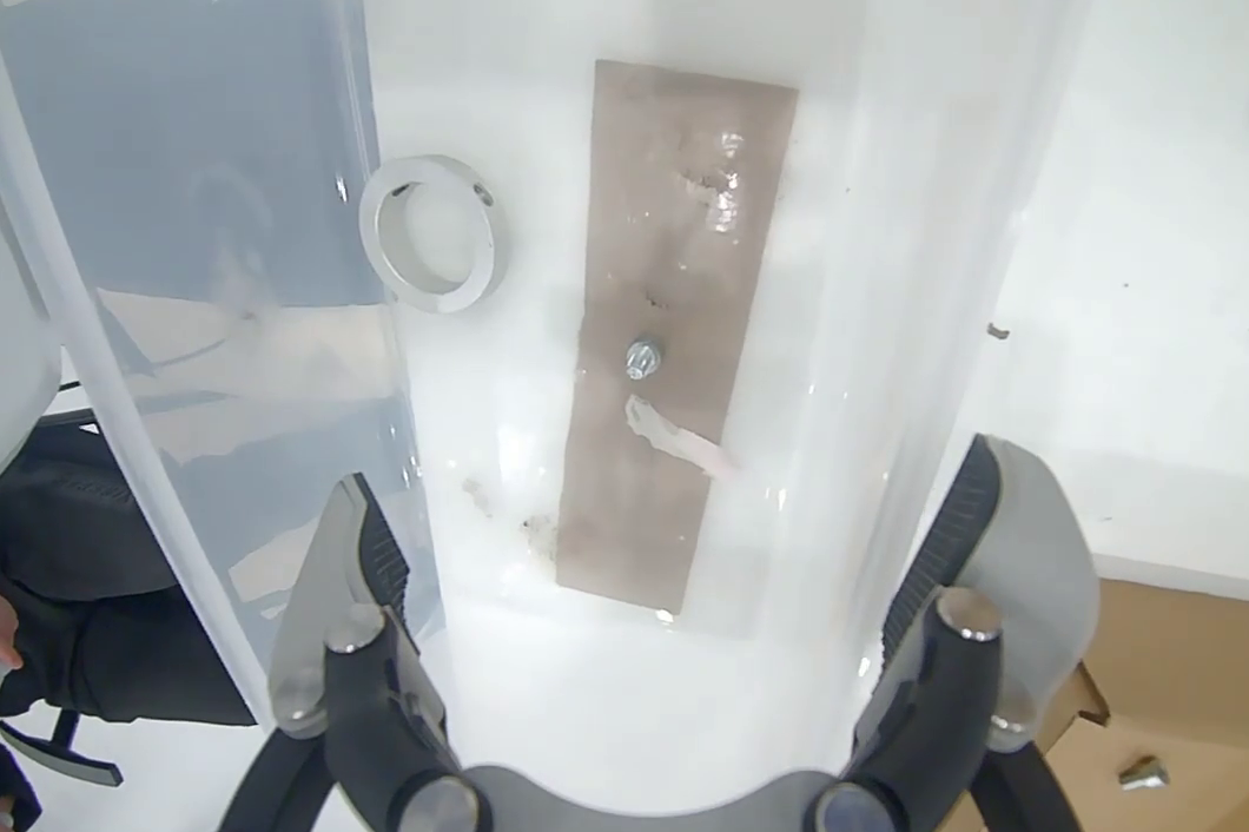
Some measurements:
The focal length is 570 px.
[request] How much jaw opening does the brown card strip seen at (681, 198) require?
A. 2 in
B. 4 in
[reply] A
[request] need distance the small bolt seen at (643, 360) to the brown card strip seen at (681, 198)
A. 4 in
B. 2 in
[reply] B
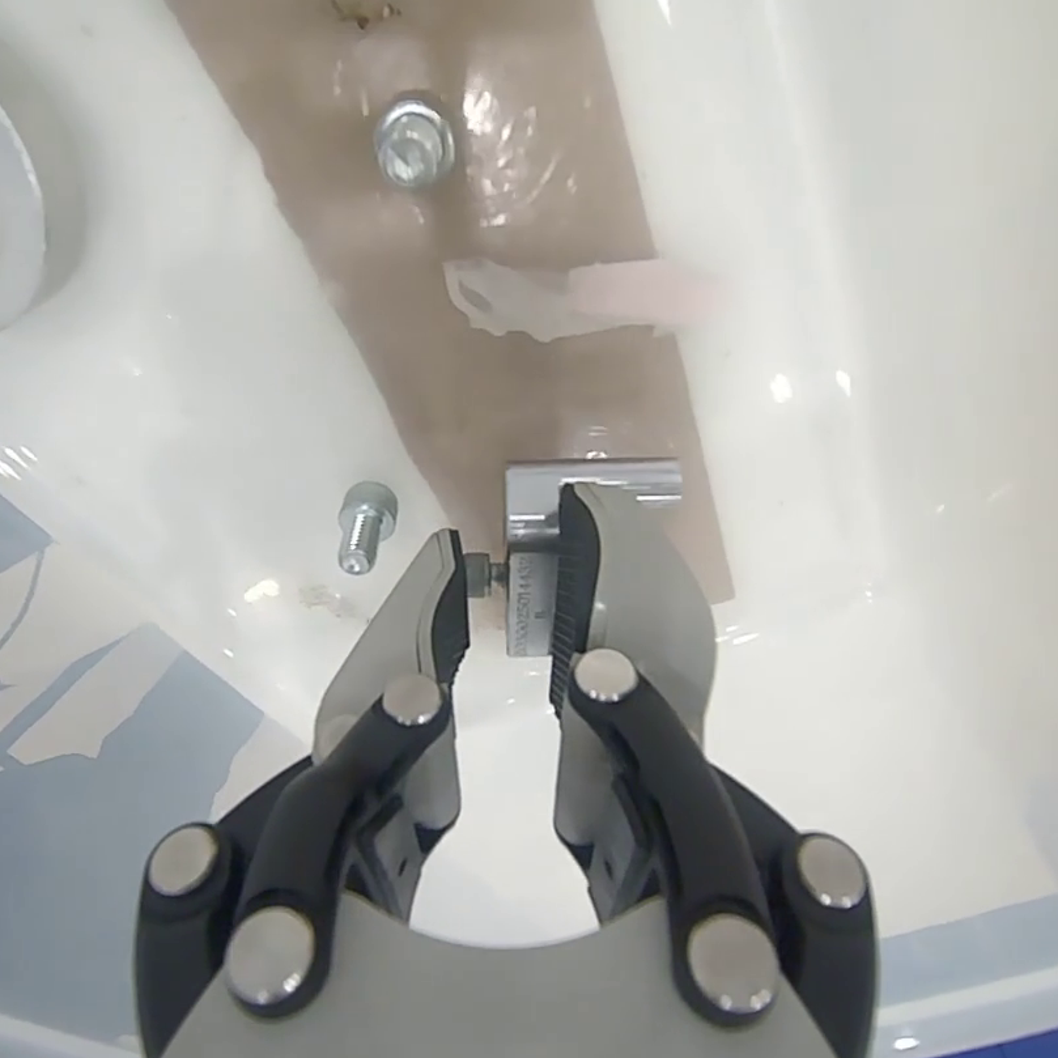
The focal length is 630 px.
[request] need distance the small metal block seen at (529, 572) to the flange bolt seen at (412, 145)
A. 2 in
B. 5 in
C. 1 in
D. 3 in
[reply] D
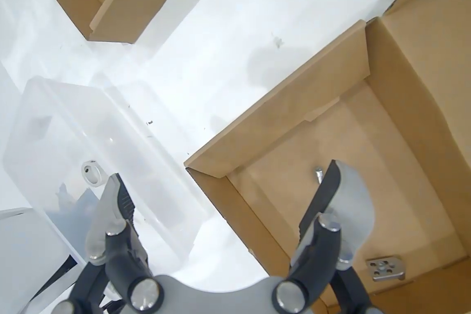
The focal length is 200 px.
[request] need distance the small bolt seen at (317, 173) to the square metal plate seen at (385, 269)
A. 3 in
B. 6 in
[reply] B
